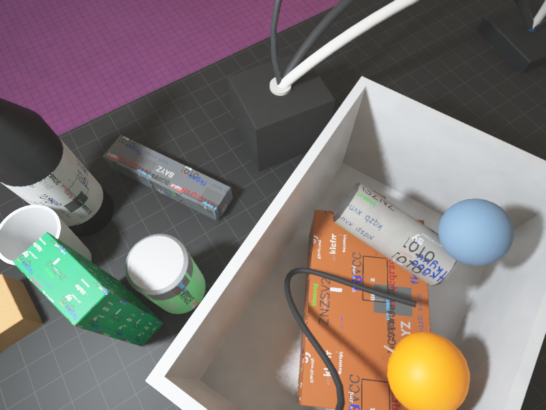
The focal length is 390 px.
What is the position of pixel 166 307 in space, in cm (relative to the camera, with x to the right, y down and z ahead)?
(-12.7, 12.2, 45.9)

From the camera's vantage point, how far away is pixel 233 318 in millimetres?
457

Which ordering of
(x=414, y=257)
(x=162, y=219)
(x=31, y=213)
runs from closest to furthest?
(x=414, y=257)
(x=31, y=213)
(x=162, y=219)

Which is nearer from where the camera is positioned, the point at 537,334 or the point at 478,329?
the point at 537,334

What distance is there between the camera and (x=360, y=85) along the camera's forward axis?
0.441 m

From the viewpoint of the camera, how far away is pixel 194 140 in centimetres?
61.4

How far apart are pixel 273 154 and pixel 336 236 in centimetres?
17.6

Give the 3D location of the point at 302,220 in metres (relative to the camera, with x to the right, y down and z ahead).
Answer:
(0.041, 0.021, 0.537)

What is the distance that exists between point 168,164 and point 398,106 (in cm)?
31.8

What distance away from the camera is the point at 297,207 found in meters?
0.451

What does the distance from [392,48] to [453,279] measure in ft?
1.383

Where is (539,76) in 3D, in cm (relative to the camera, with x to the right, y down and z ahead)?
(45.9, -22.1, 66.7)

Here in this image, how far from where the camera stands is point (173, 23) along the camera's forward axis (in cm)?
179.2

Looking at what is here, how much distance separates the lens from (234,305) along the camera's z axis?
421mm

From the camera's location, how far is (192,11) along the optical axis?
1826 millimetres

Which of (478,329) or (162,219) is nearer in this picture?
(478,329)

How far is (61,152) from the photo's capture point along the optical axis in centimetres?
42.3

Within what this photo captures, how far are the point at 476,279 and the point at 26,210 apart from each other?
56.8 cm

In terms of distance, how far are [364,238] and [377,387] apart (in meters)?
0.148

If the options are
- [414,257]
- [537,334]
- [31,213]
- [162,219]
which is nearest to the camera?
[537,334]

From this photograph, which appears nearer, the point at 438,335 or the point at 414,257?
the point at 438,335

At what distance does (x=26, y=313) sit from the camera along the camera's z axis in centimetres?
47.0

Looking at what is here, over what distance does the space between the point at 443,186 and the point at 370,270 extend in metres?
0.168
